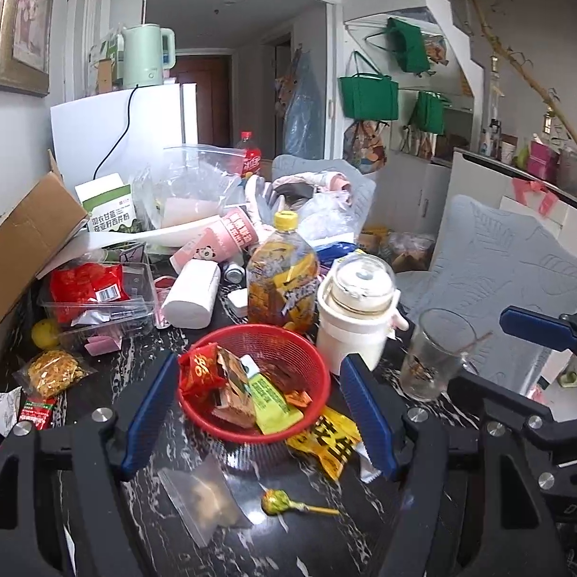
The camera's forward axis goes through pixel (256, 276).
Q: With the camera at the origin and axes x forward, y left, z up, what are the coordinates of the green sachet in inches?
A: (13.5, -0.7, -5.8)
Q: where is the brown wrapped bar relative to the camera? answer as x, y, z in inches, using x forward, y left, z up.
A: (12.7, 1.1, -4.9)
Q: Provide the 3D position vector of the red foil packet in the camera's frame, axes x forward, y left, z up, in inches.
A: (11.8, 2.3, -3.8)
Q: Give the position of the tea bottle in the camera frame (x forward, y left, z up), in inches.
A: (14.6, -1.3, -0.1)
